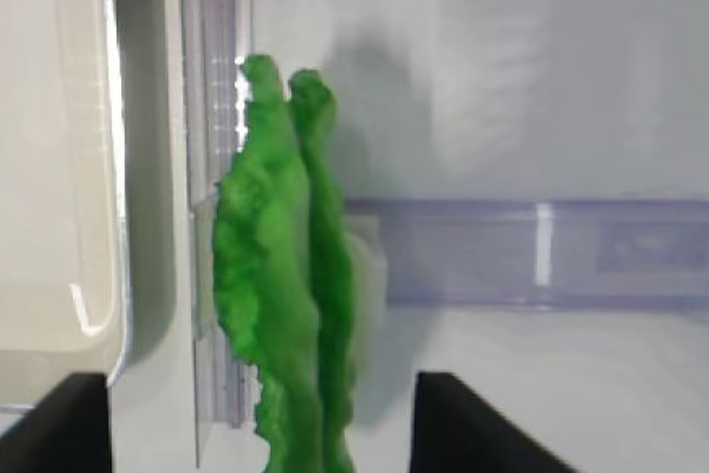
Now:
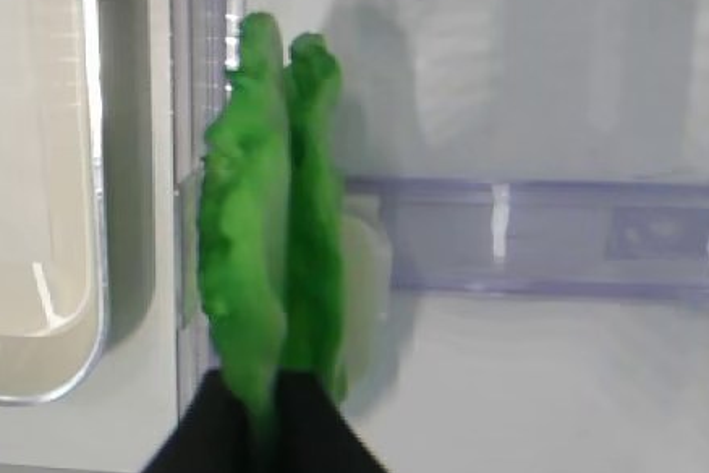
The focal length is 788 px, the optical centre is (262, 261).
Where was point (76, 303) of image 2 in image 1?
[102, 318]
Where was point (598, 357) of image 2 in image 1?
[593, 366]
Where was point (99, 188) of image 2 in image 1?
[122, 213]
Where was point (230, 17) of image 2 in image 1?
[237, 58]
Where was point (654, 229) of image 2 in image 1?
[641, 243]
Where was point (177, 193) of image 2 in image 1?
[192, 215]
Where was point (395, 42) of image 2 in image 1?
[390, 76]
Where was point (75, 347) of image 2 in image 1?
[101, 358]
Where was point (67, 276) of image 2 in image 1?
[95, 296]
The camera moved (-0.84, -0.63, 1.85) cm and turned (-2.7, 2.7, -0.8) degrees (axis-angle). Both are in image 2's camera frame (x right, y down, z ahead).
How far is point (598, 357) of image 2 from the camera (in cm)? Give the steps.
Same point in image 1: (593, 366)
Lens distortion: small
Without the rotation = (593, 366) rotated by (2.7, -2.7, 0.8) degrees = (547, 331)
Disparity in x = 547 - 598 = -51 px
Pixels from centre = 547 - 262 = 285 px
Depth = (focal length × move right - pixels from centre × move ahead) / disparity = (788 × (-0.84) - 285 × 1.85) / (-51) = (-661.92 - 527.25) / (-51) = -1189.17 / (-51) = 23.3 cm
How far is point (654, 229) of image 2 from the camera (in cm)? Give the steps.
Same point in image 1: (641, 243)
Lens distortion: small
Without the rotation = (641, 243) rotated by (2.7, -2.7, 0.8) degrees = (597, 211)
Disparity in x = 597 - 654 = -57 px
Pixels from centre = 597 - 262 = 335 px
Depth = (focal length × move right - pixels from centre × move ahead) / disparity = (788 × (-0.84) - 335 × 1.85) / (-57) = (-661.92 - 619.75) / (-57) = -1281.67 / (-57) = 22.5 cm
